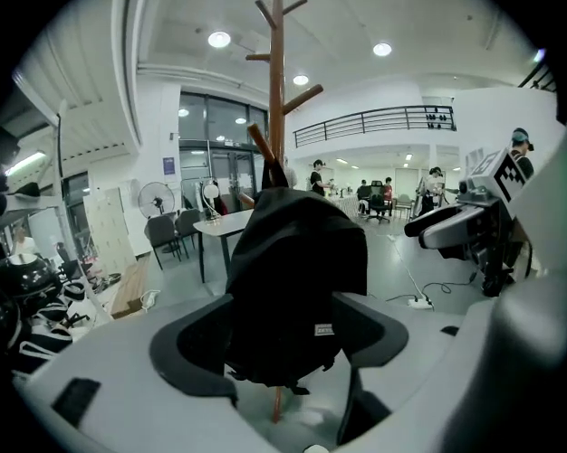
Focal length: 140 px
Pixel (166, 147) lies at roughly 268.4cm from the camera.
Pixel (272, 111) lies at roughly 23.0cm from the camera.
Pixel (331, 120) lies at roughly 441.1cm from the camera.
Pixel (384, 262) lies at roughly 160.0cm from the camera.
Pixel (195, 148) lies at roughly 343.8cm from the camera.
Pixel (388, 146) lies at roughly 359.4cm from the camera.
